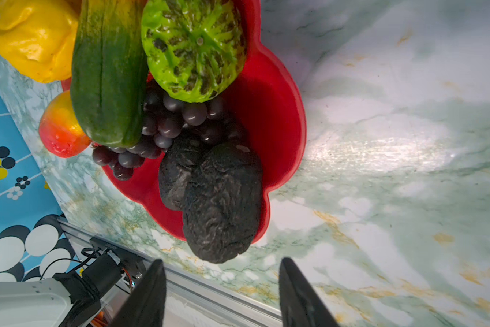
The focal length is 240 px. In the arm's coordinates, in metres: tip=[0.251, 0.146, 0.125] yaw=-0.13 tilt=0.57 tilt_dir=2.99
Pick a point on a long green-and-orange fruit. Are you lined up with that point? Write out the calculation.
Long green-and-orange fruit: at (109, 65)
Where the gripper would land: (277, 180)
Gap right in the picture ≈ -0.104 m
Gap up in the picture ≈ 0.056 m
Picture right, in the arm's axes = (cos(yaw), sin(yaw)) = (cos(-0.13), sin(-0.13)) = (0.992, -0.130)
Picture up, in the arm's axes = (-sin(yaw), cos(yaw)) = (0.130, 0.992)
Move = gap right * picture right + gap up * picture up = -0.104 * (0.992, -0.130) + 0.056 * (0.130, 0.992) = (-0.096, 0.069) m
New position = tip + move = (0.251, 0.146) + (-0.096, 0.069) = (0.155, 0.215) m
Distance to move = sqrt((-0.096)^2 + 0.069^2) = 0.118 m
Lined up (within 0.02 m)? 0.118 >= 0.02, so no
